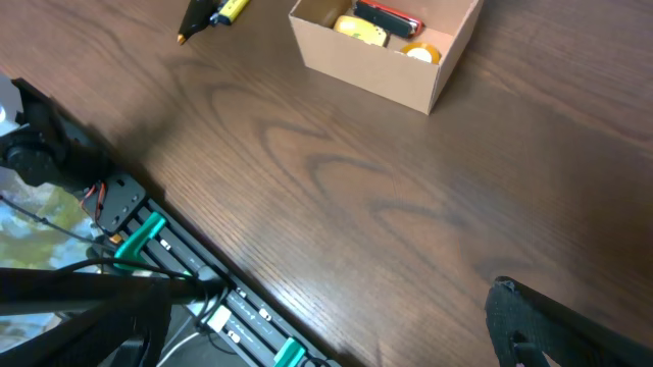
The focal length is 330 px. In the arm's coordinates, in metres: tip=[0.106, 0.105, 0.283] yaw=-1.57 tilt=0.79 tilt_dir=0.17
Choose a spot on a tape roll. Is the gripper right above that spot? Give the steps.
Tape roll: at (418, 47)
Going straight down, the gripper lands at: (369, 303)
Error right in the image ≈ 0.079 m
Error up in the image ≈ 0.320 m
Image right, in the arm's axes = (cos(yaw), sin(yaw)) = (cos(-1.57), sin(-1.57)) = (0.001, -1.000)
Image up, in the arm's axes = (-sin(yaw), cos(yaw)) = (1.000, 0.001)
Move = error right × image right + error up × image up = 0.079 × (0.001, -1.000) + 0.320 × (1.000, 0.001) = (0.320, -0.079) m
Target = tip + move = (0.106, 0.105) + (0.320, -0.079) = (0.426, 0.026) m
Distance to move = √(0.320² + (-0.079)²) = 0.330 m
Lined up (within 0.02 m)? 0.330 ≥ 0.02, so no
